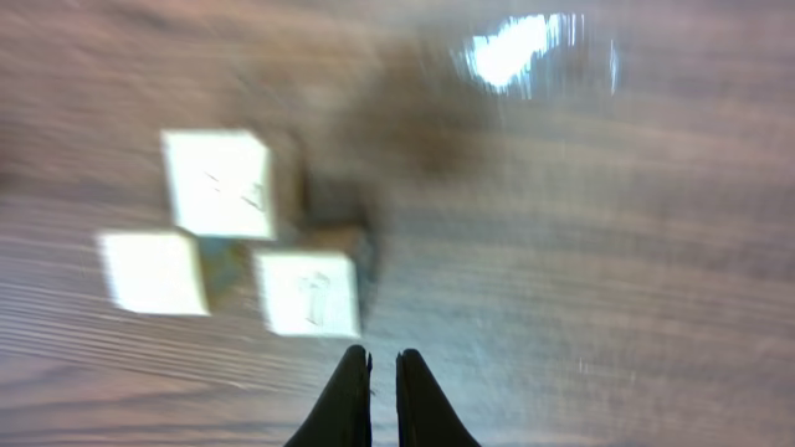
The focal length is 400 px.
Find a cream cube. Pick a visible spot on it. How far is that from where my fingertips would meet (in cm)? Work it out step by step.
Where the fingertips would meet: pixel (393, 369), depth ≈ 9.5 cm
Cream cube: pixel (236, 179), depth ≈ 11.3 cm
Forward = object depth - fingertip depth = 11.3 - 9.5 = 1.8 cm
Right of the fingertips ≈ -4.4 cm
Down from the fingertips ≈ -4.7 cm
Straight-line distance = sqrt(forward^2 + right^2 + down^2) = sqrt(1.8^2 + (-4.4)^2 + (-4.7)^2) = 6.7 cm
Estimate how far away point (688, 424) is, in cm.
15.1
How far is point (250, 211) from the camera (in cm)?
11.6
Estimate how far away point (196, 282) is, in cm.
12.6
